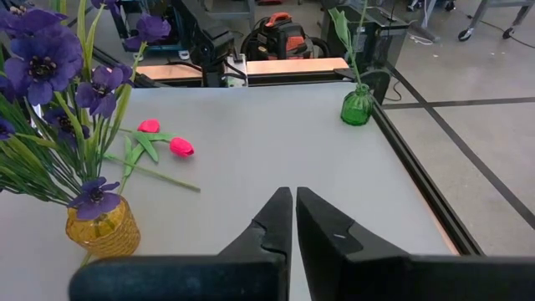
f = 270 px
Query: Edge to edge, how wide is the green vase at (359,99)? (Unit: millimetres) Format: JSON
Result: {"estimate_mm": 60}
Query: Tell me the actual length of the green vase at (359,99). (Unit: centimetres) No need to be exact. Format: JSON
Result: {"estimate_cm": 9}
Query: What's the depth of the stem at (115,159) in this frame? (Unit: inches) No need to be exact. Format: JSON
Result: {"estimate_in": 20}
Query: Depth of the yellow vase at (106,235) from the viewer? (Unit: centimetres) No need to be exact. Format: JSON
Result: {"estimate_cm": 33}
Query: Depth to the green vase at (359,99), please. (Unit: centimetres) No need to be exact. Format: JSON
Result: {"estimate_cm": 57}
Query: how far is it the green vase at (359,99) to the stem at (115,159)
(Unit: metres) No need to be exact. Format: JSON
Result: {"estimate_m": 0.50}
